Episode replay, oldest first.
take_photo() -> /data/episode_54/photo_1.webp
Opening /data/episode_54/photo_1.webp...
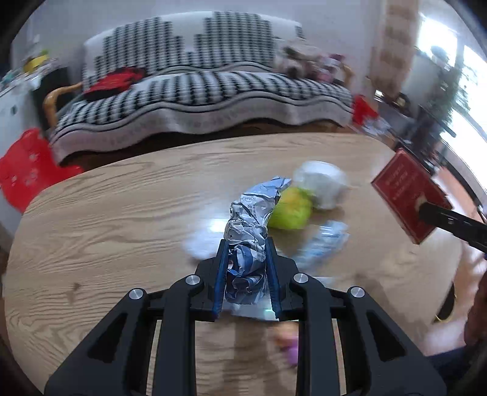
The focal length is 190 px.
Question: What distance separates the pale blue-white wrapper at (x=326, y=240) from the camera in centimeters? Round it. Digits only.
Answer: 23

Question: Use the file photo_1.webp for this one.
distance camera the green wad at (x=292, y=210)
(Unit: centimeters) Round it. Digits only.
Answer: 23

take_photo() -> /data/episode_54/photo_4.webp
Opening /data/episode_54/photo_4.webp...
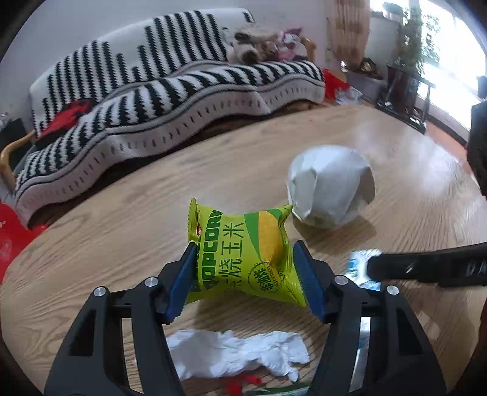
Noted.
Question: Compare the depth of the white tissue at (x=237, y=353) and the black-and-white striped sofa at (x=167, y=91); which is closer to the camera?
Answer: white tissue

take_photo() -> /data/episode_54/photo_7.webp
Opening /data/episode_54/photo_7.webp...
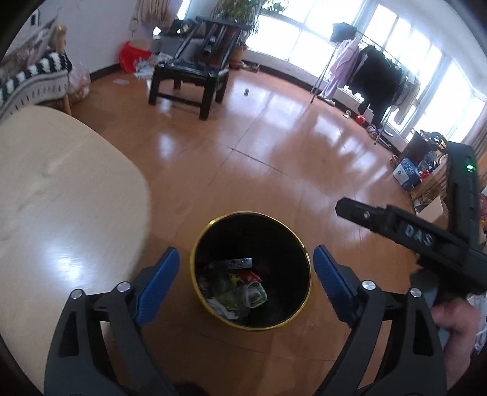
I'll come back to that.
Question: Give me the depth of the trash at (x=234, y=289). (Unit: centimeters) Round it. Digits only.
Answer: 44

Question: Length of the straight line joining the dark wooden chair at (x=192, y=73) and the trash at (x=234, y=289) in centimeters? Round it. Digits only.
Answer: 105

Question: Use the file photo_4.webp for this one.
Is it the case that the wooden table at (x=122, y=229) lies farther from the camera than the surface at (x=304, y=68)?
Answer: No

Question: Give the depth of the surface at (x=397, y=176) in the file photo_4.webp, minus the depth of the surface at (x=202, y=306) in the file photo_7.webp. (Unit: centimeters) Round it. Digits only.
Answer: -25

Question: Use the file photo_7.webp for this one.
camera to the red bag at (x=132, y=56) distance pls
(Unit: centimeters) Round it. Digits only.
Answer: 118

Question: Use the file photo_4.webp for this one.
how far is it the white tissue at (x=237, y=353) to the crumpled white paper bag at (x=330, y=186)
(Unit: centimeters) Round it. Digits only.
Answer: 13

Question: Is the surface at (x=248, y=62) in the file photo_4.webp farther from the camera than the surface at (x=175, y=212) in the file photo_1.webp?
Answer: Yes

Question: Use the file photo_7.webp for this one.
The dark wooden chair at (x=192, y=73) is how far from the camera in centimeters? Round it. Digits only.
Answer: 85

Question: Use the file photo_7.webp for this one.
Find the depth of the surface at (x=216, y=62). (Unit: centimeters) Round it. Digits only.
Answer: 107

